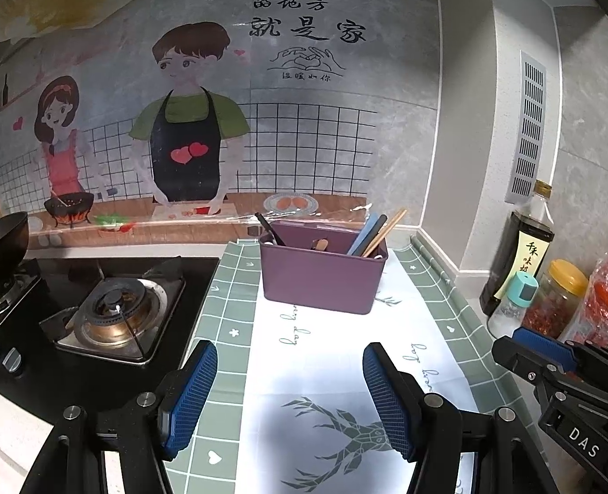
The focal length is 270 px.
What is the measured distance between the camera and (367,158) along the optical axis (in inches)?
21.84

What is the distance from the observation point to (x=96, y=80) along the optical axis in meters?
0.406

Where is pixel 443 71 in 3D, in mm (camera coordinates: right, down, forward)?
(309, -393, 448)

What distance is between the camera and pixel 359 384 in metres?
0.304

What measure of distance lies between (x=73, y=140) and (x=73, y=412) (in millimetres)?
734

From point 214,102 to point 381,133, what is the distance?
1.150 feet

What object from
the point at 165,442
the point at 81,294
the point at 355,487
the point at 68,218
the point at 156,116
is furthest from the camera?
the point at 68,218

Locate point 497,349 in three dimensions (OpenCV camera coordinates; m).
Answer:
(0.127, 0.062, 0.134)

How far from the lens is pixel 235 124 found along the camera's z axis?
50.7 centimetres

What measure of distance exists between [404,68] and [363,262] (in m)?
0.433

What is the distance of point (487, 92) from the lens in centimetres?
33.1

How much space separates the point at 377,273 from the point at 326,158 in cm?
28.5

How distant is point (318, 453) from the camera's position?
22.1 cm

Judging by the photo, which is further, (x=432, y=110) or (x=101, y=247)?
(x=101, y=247)

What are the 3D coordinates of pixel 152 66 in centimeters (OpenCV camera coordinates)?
(-31.1, -39.9, 42.1)

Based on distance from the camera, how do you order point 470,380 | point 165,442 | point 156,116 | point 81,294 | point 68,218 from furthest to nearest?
point 68,218 > point 156,116 > point 81,294 > point 470,380 > point 165,442

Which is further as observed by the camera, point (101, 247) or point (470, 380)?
point (101, 247)

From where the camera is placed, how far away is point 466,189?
436 millimetres

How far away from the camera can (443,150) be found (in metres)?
0.508

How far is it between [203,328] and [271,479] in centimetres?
23.3

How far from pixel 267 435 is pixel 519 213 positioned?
1.703 feet

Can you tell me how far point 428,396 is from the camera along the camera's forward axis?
2.79 inches

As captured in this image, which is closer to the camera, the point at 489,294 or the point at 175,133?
the point at 489,294
